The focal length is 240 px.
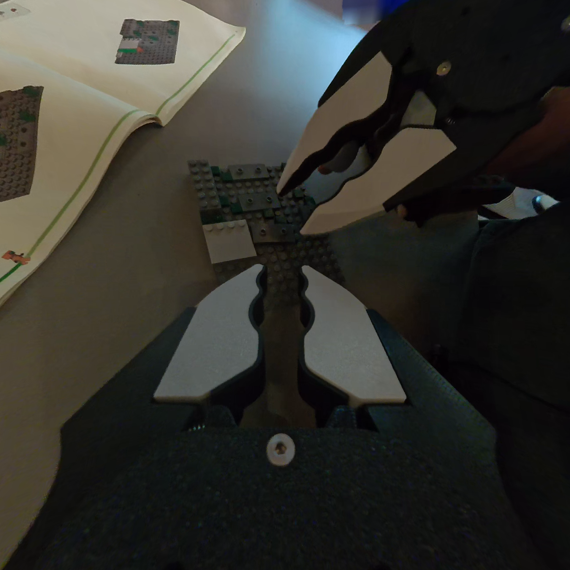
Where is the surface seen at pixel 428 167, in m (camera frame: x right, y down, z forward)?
(0.074, -0.060, 0.123)

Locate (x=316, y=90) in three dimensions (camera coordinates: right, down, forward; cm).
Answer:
(3.8, -23.1, 28.5)

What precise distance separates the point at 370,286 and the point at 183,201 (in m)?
0.163

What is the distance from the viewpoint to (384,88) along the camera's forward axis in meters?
0.130

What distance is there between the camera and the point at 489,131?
0.111 m

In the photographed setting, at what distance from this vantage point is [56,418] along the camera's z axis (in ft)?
0.397

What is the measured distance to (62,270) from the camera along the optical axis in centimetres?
14.7

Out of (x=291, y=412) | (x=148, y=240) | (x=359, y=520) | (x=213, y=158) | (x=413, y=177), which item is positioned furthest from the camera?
(x=213, y=158)

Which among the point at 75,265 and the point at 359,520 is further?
the point at 75,265

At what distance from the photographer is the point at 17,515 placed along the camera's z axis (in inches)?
4.16

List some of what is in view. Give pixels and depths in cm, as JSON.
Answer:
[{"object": "open cream paper instruction booklet", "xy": [92, 92], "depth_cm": 18.3}]

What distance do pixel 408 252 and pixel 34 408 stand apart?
10.87 inches

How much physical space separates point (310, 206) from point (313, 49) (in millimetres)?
272

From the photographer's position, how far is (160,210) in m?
0.178

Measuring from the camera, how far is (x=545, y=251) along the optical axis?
0.143 meters

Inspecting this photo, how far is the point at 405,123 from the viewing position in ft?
0.480

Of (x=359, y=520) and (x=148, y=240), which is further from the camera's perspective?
(x=148, y=240)

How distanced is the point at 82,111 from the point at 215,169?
9.6cm
